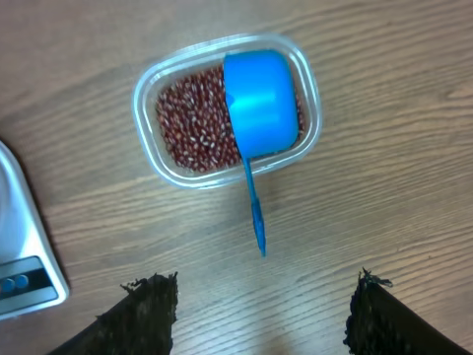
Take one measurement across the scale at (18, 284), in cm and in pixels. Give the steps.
Actual size ~ 17.7 cm
Edges: (12, 154), (12, 317)
Size in pixels = 317 - 154 = 163 px
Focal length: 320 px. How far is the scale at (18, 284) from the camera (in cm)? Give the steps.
Distance from the camera = focal length * actual size / size in pixels = 320 * 17.7 / 163 = 34.7 cm
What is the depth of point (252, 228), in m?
0.37
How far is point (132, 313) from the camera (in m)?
0.07
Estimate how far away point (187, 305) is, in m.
0.37
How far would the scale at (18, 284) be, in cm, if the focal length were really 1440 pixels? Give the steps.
Distance from the camera = focal length * actual size / size in pixels = 1440 * 17.7 / 163 = 156.4 cm
